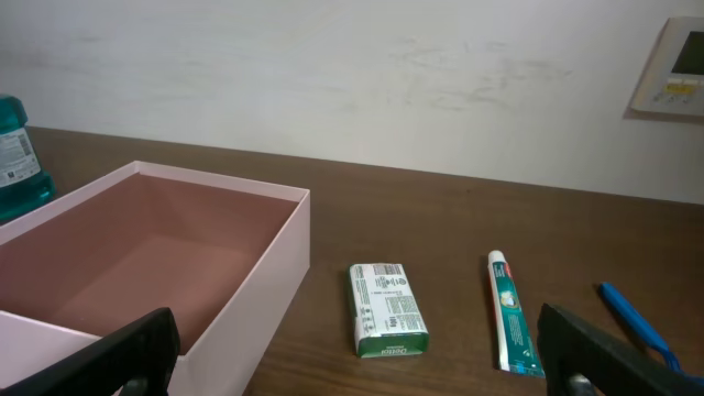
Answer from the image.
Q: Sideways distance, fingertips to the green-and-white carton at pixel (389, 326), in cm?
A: 3.1cm to the right
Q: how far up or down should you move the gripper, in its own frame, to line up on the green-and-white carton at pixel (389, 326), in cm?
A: 13.8cm down
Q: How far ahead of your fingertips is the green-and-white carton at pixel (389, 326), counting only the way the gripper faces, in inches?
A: roughly 5.6in
